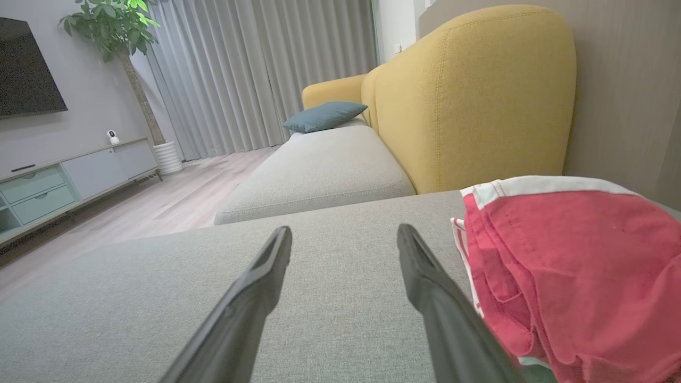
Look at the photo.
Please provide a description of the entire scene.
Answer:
The photo shows an indoor room seen from low over a grey upholstered seat, with two dark gripper fingers in the foreground and a folded red and white cloth item on the right. Behind them are a yellow backrest and a blue-grey pillow. In the background there are long grey curtains, a tall plant in a white pot, a low cabinet and a dark screen on the wall.
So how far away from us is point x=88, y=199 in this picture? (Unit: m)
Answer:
2.08
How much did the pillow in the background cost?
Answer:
The photo cannot reveal its price.
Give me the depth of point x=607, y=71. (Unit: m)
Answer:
0.45
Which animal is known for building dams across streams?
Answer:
The beaver.
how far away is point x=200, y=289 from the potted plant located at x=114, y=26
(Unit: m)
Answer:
3.72
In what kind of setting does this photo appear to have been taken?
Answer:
It appears to have been taken in a living room.
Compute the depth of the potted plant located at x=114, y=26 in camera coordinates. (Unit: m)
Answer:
2.57
